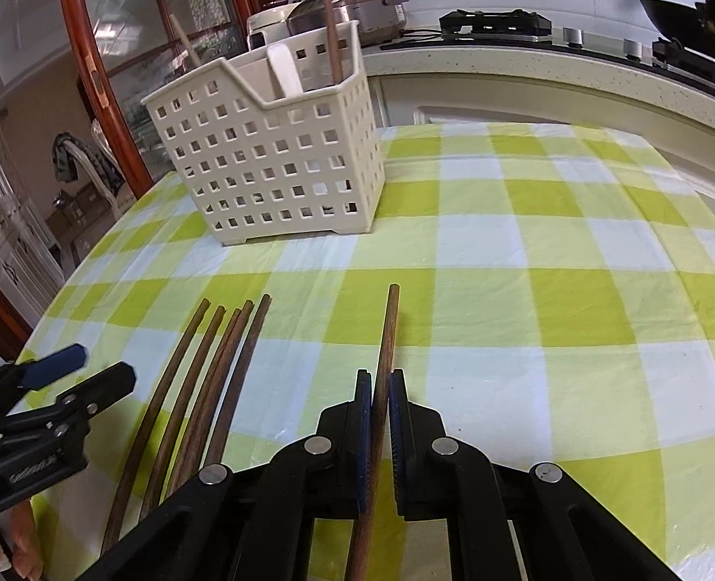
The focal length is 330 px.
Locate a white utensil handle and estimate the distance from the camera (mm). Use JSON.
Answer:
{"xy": [286, 70], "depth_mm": 204}

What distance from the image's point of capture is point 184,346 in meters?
0.198

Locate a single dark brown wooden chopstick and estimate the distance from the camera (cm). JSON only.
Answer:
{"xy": [387, 332], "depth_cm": 15.6}

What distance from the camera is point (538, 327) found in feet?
0.493

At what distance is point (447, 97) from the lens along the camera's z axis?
0.457 metres

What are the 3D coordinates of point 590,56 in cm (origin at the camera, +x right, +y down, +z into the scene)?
(32.0, -33.7, 29.3)

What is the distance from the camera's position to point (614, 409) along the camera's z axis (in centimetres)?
10.9

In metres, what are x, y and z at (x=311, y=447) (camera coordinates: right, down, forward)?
(-0.012, 0.039, 0.077)

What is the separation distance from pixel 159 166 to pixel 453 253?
132.6 centimetres

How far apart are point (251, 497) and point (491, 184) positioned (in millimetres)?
270

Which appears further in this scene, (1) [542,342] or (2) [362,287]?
(2) [362,287]

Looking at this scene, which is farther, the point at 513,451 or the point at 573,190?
the point at 573,190

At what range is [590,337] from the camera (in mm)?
137

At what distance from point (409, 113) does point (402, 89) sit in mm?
47

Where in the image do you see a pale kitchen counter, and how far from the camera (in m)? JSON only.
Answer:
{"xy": [564, 70], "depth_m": 0.296}

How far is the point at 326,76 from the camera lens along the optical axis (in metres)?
0.218

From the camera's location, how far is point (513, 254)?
190 millimetres

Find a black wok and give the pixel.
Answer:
(704, 43)

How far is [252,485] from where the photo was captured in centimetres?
6.9

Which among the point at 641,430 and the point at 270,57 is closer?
the point at 641,430

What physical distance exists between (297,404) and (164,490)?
0.091 m
